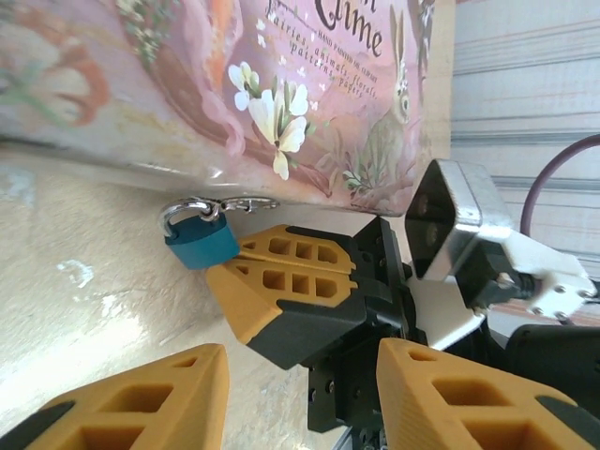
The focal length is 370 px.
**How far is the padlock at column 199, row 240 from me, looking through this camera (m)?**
That's 0.138 metres.

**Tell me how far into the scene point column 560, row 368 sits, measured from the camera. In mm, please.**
It's 166 millimetres away.

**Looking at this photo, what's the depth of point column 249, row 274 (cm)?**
Approximately 16.2 centimetres.

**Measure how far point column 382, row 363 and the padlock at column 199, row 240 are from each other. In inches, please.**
They're about 3.2 inches apart.

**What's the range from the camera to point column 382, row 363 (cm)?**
Roughly 8.7 centimetres from the viewpoint.

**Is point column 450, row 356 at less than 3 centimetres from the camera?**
nope

